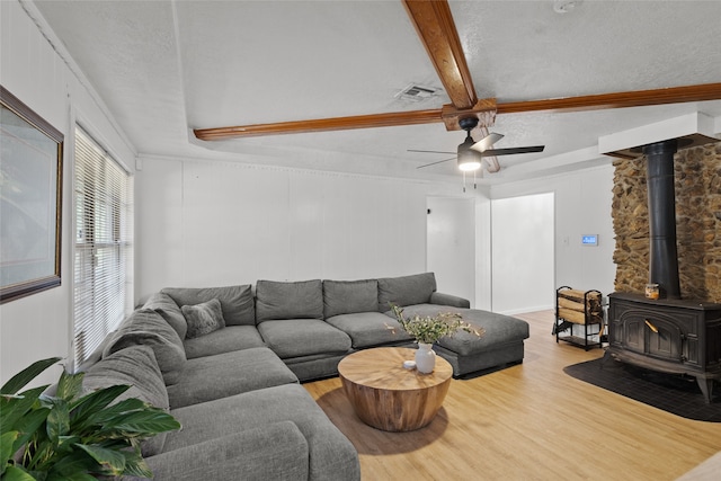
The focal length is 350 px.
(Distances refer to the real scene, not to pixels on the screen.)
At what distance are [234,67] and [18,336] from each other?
180 cm

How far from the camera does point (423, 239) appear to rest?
18.4ft

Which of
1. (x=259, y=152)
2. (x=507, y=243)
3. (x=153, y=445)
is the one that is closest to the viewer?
(x=153, y=445)

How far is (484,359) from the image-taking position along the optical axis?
368 cm

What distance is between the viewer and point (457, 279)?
20.4 ft

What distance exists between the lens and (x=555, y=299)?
493cm

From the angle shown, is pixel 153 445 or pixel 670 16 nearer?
pixel 153 445

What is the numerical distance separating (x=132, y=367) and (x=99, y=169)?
5.60 feet

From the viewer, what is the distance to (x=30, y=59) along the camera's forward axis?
148 cm

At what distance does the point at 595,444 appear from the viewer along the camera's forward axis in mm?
2412

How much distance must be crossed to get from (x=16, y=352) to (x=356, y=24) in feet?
6.86

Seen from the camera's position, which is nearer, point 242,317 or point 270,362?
point 270,362

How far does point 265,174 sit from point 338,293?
179 cm

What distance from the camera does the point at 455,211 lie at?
6191 mm

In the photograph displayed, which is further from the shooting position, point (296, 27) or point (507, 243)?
point (507, 243)

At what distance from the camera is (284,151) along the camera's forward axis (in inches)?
167

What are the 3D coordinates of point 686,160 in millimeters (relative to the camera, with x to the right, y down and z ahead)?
(3406, -835, 3678)

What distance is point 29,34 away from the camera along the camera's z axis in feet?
4.79

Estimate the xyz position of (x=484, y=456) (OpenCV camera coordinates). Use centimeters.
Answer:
(81, 141, 229)

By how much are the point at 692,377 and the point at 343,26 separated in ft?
14.5

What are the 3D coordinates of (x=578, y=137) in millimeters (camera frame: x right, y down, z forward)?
(2389, -1124, 3859)

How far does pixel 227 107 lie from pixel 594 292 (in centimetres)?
480

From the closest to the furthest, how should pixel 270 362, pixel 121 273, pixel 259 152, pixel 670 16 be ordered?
pixel 670 16, pixel 270 362, pixel 121 273, pixel 259 152
